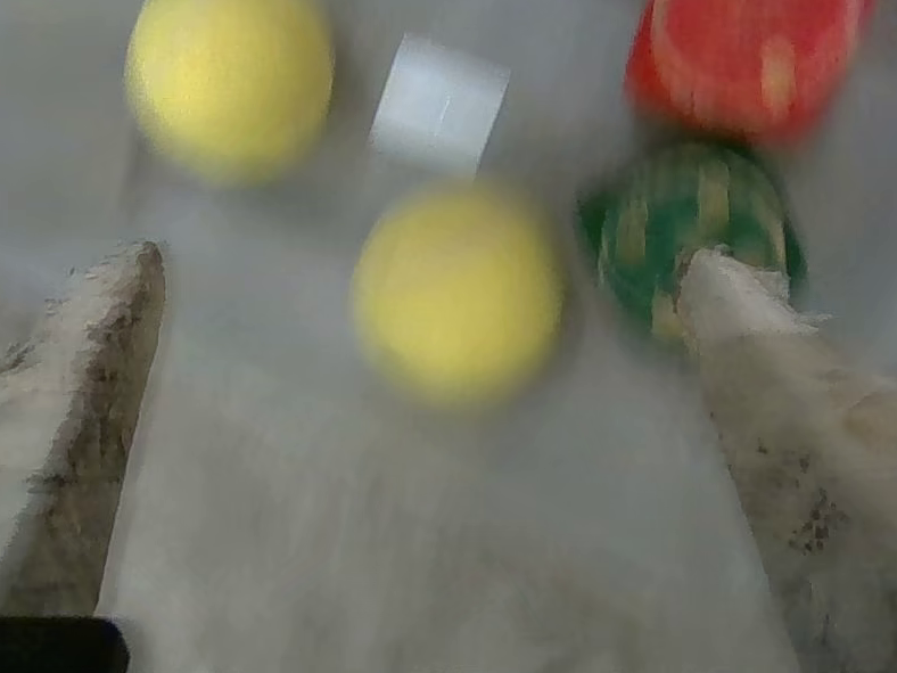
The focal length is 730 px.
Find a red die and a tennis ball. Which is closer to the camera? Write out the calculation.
Red die: pixel (756, 15), depth ~ 18.5 cm
Tennis ball: pixel (230, 55), depth ~ 24.1 cm
Depths: 18.5 < 24.1
Closer: red die
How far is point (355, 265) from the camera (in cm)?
29.8
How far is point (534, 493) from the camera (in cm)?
29.2
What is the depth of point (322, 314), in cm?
31.0
